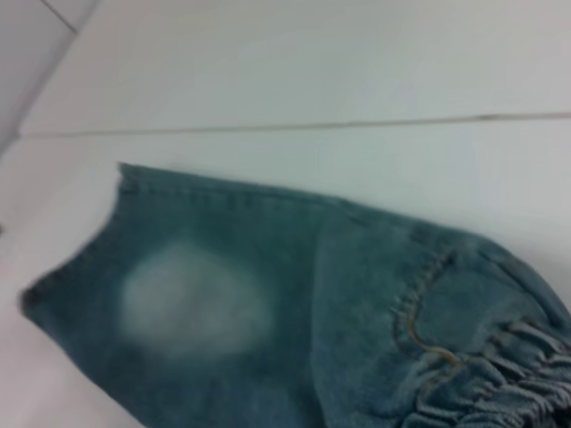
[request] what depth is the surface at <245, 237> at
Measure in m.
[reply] 0.472 metres.
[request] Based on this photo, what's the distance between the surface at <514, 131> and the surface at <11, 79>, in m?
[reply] 0.745 metres.
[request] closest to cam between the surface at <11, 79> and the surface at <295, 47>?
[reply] The surface at <295, 47>.
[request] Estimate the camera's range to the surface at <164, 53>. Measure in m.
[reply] 0.744 metres.
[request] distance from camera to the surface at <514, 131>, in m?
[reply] 0.381 metres.
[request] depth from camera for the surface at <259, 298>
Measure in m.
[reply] 0.429 metres.
